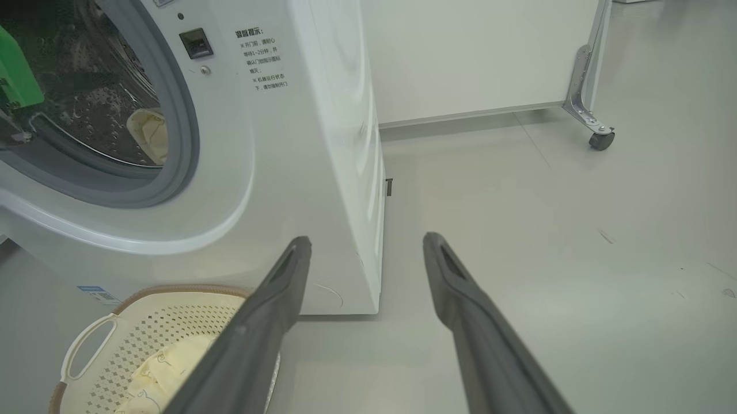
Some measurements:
1. which one closer to camera, the point at <561, 382> or the washing machine @ <299, 144>?
The washing machine @ <299, 144>
2. Give me the range from the camera to the point at <337, 317>. Report lengths in cm.
Approximately 54.0 centimeters
3. How far off is the point at <456, 16> from whoever took this picture, in cm?
Approximately 68.2 centimeters
4. Pick the nearer of the point at <125, 33> and the point at <82, 189>.
The point at <125, 33>
5. Is the point at <444, 304> at less than 18 centimeters from the camera?
Yes
